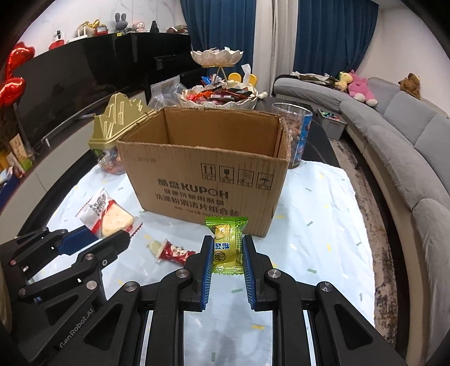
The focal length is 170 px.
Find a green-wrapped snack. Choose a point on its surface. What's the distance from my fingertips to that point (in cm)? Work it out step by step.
Where the fingertips would meet: at (229, 241), depth ~ 12.9 cm
Green-wrapped snack: at (227, 230), depth ~ 11.7 cm
Ahead = object depth - fingertip depth = 11.7 - 12.9 = -1.2 cm
Right of the fingertips ~ -0.1 cm
Down from the fingertips ~ -1.1 cm
Total distance = sqrt(ahead**2 + right**2 + down**2) = sqrt((-1.2)**2 + (-0.1)**2 + (-1.1)**2) = 1.6 cm
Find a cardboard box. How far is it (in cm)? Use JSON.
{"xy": [193, 164], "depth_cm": 19.6}
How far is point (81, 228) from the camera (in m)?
0.11
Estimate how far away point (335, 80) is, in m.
1.56
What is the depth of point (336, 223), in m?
0.29
